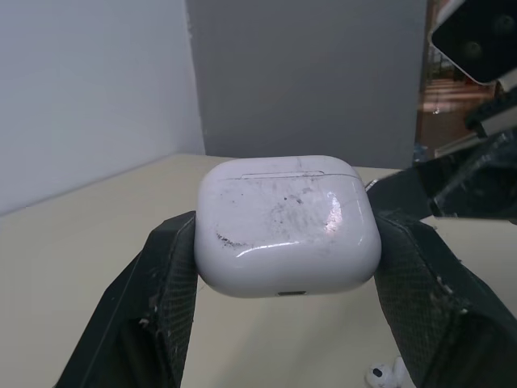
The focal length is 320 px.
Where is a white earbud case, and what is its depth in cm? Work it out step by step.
Location: (286, 226)
Edge pixels: (196, 231), (375, 221)
Size in pixels = sqrt((375 - 196)**2 + (231 - 221)**2) = 179 px
True size ~ 4.9 cm
Depth = focal length * true size / size in pixels = 320 * 4.9 / 179 = 8.8 cm
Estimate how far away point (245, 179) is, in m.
0.096
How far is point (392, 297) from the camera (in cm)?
8.0
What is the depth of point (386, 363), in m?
0.203
